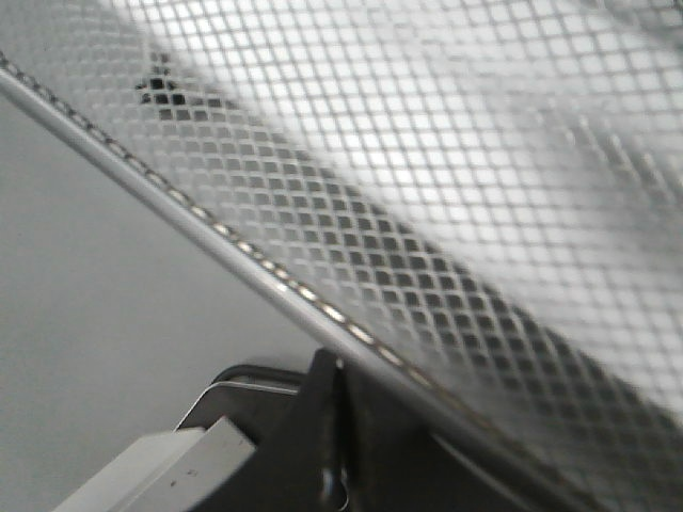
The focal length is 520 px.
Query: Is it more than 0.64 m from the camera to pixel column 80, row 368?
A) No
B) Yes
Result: B) Yes
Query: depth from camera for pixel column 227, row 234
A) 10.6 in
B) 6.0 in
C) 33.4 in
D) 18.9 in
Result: B) 6.0 in
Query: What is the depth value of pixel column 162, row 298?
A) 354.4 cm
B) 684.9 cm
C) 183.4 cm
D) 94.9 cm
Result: D) 94.9 cm
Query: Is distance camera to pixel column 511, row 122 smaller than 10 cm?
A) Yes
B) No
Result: B) No
